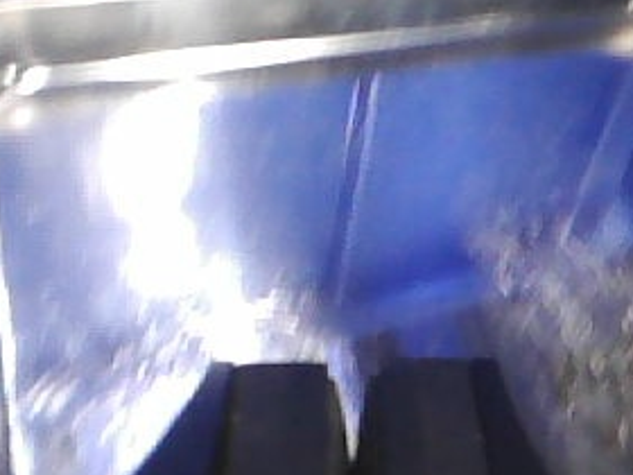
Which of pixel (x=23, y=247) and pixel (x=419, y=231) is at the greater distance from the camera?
Pixel (x=419, y=231).
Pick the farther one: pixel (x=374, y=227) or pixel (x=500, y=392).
Pixel (x=374, y=227).
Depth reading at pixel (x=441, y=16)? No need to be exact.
About 0.34 metres.
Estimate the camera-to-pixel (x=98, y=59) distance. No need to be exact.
About 0.31 metres.
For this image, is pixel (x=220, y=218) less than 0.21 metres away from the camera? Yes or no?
No.
